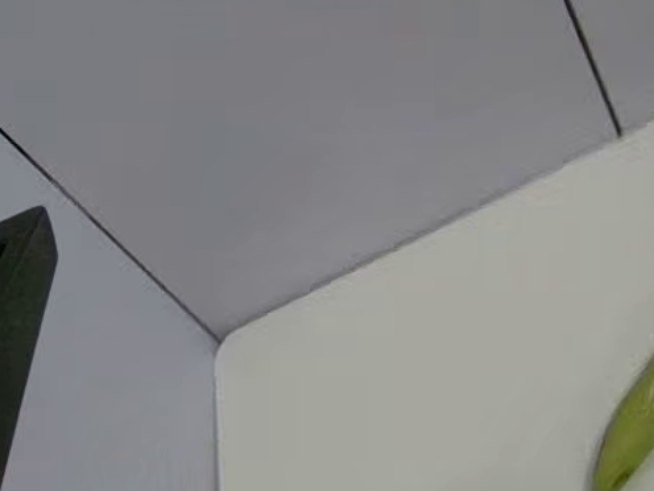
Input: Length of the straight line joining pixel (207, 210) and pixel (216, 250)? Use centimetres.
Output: 4.4cm
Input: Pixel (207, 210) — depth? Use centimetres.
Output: 72.0cm
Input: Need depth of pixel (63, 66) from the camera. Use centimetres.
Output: 62.2cm
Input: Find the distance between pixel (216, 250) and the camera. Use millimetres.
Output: 749mm
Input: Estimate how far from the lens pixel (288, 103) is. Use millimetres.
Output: 663mm
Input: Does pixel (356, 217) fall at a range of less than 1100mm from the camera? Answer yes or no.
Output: yes
